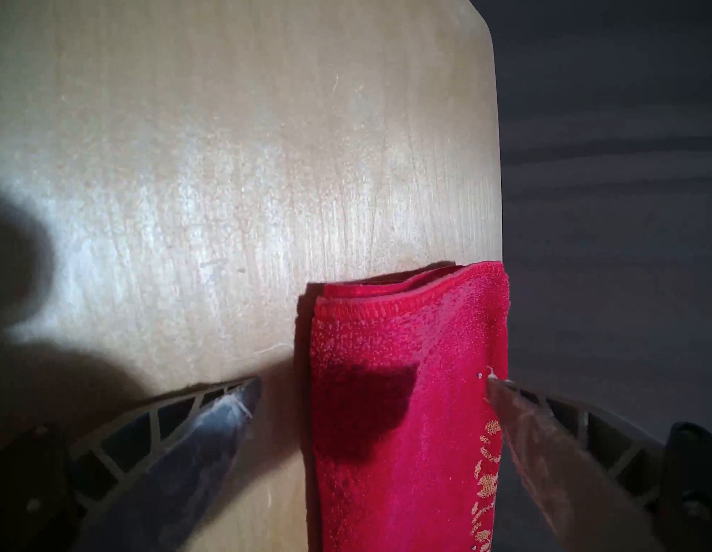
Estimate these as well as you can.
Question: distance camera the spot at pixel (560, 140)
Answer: 72.9 centimeters

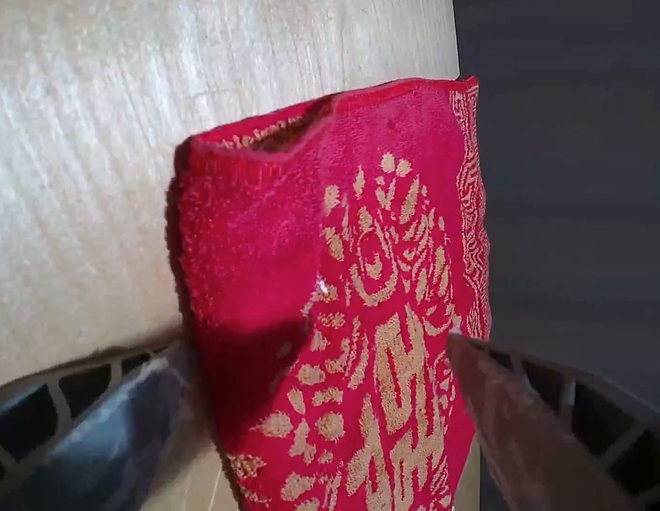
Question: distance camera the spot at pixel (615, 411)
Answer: 7.4 centimeters

